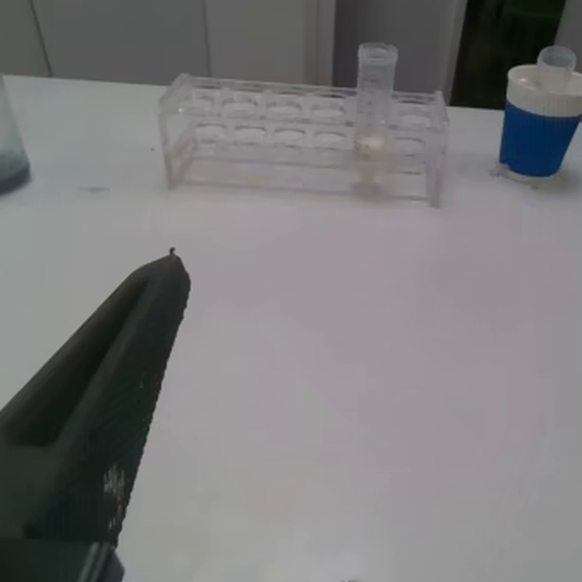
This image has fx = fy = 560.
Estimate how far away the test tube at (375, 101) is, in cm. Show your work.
Actual size ≈ 8.8 cm
Endpoints: (372, 156), (379, 42)
Apparent size = √((379 - 372)² + (156 - 42)²) = 114 px
Distance = focal length · actual size / apparent size = 560 · 8.8 / 114 = 43.2 cm
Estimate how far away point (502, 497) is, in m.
0.277
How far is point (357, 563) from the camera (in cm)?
24.8
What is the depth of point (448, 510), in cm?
27.0
